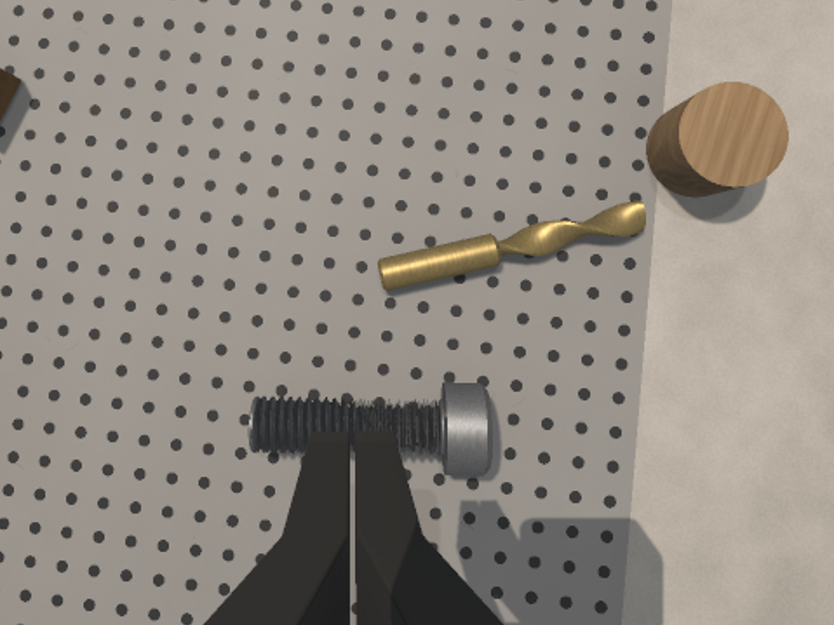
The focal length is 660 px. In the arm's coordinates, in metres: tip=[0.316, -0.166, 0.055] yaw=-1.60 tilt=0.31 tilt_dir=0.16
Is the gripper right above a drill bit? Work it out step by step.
Drill bit: at (493, 251)
Spot straight below the gripper: (376, 362)
Gap right in the image ≈ 0.043 m
Gap up in the image ≈ 0.041 m
Image right, in the arm's axes = (cos(yaw), sin(yaw)) = (cos(-1.60), sin(-1.60)) = (-0.029, -1.000)
Image up, in the arm's axes = (-sin(yaw), cos(yaw)) = (1.000, -0.029)
Move = gap right · image right + gap up · image up = 0.043 · (-0.029, -1.000) + 0.041 · (1.000, -0.029) = (0.040, -0.044) m
New position = tip + move = (0.316, -0.166) + (0.040, -0.044) = (0.356, -0.210) m
Distance to move = √(0.040² + (-0.044)²) = 0.059 m
Lined up (within 0.02 m)? 0.059 ≥ 0.02, so no
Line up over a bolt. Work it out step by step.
Bolt: at (420, 425)
Spot straight below the gripper: (376, 362)
Gap right in the image ≈ 0.016 m
Gap up in the image ≈ -0.019 m
Image right, in the arm's axes = (cos(yaw), sin(yaw)) = (cos(-1.60), sin(-1.60)) = (-0.029, -1.000)
Image up, in the arm's axes = (-sin(yaw), cos(yaw)) = (1.000, -0.029)
Move = gap right · image right + gap up · image up = 0.016 · (-0.029, -1.000) + (-0.019) · (1.000, -0.029) = (-0.019, -0.015) m
New position = tip + move = (0.316, -0.166) + (-0.019, -0.015) = (0.297, -0.181) m
Distance to move = √((-0.019)² + (-0.015)²) = 0.024 m
Already lined up (within 0.02 m)? 0.024 ≥ 0.02, so no
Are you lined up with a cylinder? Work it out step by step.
Cylinder: at (718, 140)
Spot straight below the gripper: (376, 362)
Gap right in the image ≈ 0.116 m
Gap up in the image ≈ 0.076 m
Image right, in the arm's axes = (cos(yaw), sin(yaw)) = (cos(-1.60), sin(-1.60)) = (-0.029, -1.000)
Image up, in the arm's axes = (-sin(yaw), cos(yaw)) = (1.000, -0.029)
Move = gap right · image right + gap up · image up = 0.116 · (-0.029, -1.000) + 0.076 · (1.000, -0.029) = (0.073, -0.118) m
New position = tip + move = (0.316, -0.166) + (0.073, -0.118) = (0.389, -0.284) m
Distance to move = √(0.073² + (-0.118)²) = 0.139 m
Lined up (within 0.02 m)? 0.139 ≥ 0.02, so no
